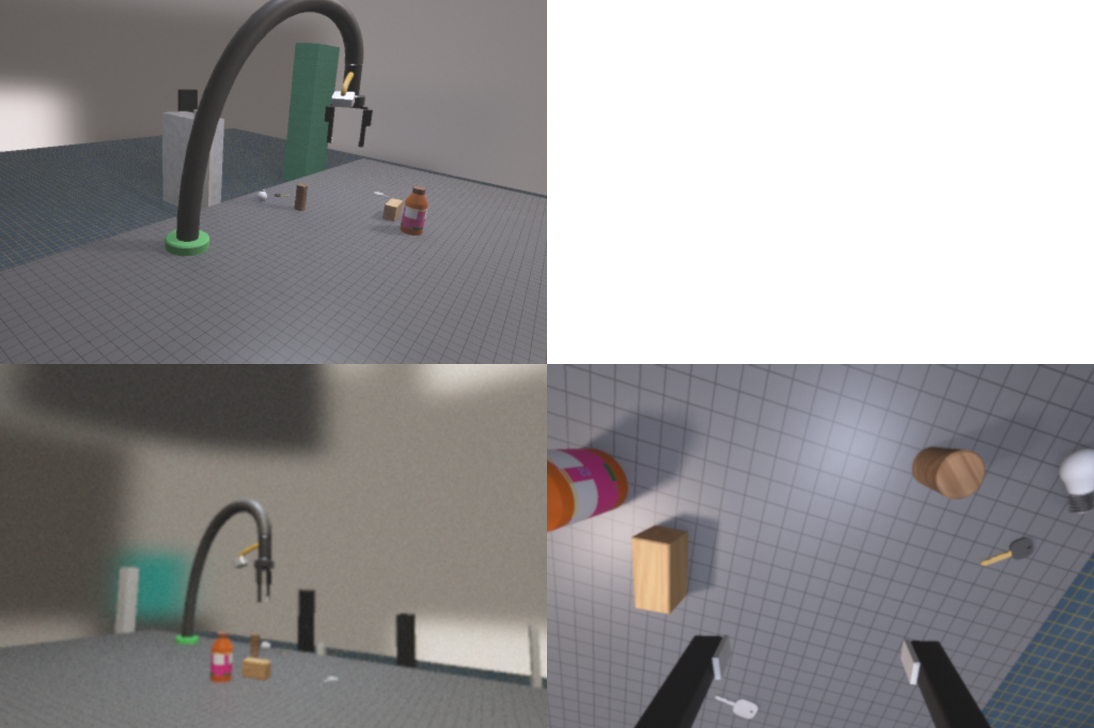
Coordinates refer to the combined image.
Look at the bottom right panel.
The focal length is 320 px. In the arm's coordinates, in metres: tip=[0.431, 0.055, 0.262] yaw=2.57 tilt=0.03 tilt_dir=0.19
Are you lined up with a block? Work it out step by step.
Block: pixel (660, 568)
Going straight down, the gripper lands at: (822, 529)
Offset right in the image ~ -0.140 m
Offset up in the image ~ -0.027 m
Image right, in the arm's axes = (cos(yaw), sin(yaw)) = (cos(2.57), sin(2.57)) = (-0.841, 0.541)
Image up, in the arm's axes = (-sin(yaw), cos(yaw)) = (-0.541, -0.841)
Move = offset right * image right + offset up * image up = -0.140 * (-0.841, 0.541) + (-0.027) * (-0.541, -0.841) = (0.132, -0.053) m
Target = tip + move = (0.431, 0.055) + (0.132, -0.053) = (0.563, 0.002) m
Length of the move = sqrt(0.132**2 + (-0.053)**2) = 0.142 m
Lined up (within 0.02 m)? 0.142 >= 0.02, so no
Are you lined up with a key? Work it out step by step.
Key: pixel (1013, 551)
Going straight down, the gripper lands at: (822, 529)
Offset right in the image ~ 0.178 m
Offset up in the image ~ -0.016 m
Image right, in the arm's axes = (cos(yaw), sin(yaw)) = (cos(2.57), sin(2.57)) = (-0.841, 0.541)
Image up, in the arm's axes = (-sin(yaw), cos(yaw)) = (-0.541, -0.841)
Move = offset right * image right + offset up * image up = 0.178 * (-0.841, 0.541) + (-0.016) * (-0.541, -0.841) = (-0.141, 0.110) m
Target = tip + move = (0.431, 0.055) + (-0.141, 0.110) = (0.290, 0.165) m
Length of the move = sqrt((-0.141)**2 + 0.110**2) = 0.179 m
Lined up (within 0.02 m)? 0.179 >= 0.02, so no
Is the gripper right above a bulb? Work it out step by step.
Bulb: pixel (1082, 478)
Going straight down, the gripper lands at: (822, 529)
Offset right in the image ~ 0.201 m
Offset up in the image ~ 0.051 m
Image right, in the arm's axes = (cos(yaw), sin(yaw)) = (cos(2.57), sin(2.57)) = (-0.841, 0.541)
Image up, in the arm's axes = (-sin(yaw), cos(yaw)) = (-0.541, -0.841)
Move = offset right * image right + offset up * image up = 0.201 * (-0.841, 0.541) + 0.051 * (-0.541, -0.841) = (-0.197, 0.066) m
Target = tip + move = (0.431, 0.055) + (-0.197, 0.066) = (0.234, 0.121) m
Length of the move = sqrt((-0.197)**2 + 0.066**2) = 0.208 m
Lined up (within 0.02 m)? 0.208 >= 0.02, so no
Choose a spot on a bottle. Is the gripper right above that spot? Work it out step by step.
Bottle: pixel (564, 487)
Going straight down, the gripper lands at: (822, 529)
Offset right in the image ~ -0.178 m
Offset up in the image ~ 0.045 m
Image right, in the arm's axes = (cos(yaw), sin(yaw)) = (cos(2.57), sin(2.57)) = (-0.841, 0.541)
Image up, in the arm's axes = (-sin(yaw), cos(yaw)) = (-0.541, -0.841)
Move = offset right * image right + offset up * image up = -0.178 * (-0.841, 0.541) + 0.045 * (-0.541, -0.841) = (0.125, -0.134) m
Target = tip + move = (0.431, 0.055) + (0.125, -0.134) = (0.556, -0.079) m
Length of the move = sqrt(0.125**2 + (-0.134)**2) = 0.183 m
Lined up (within 0.02 m)? 0.183 >= 0.02, so no
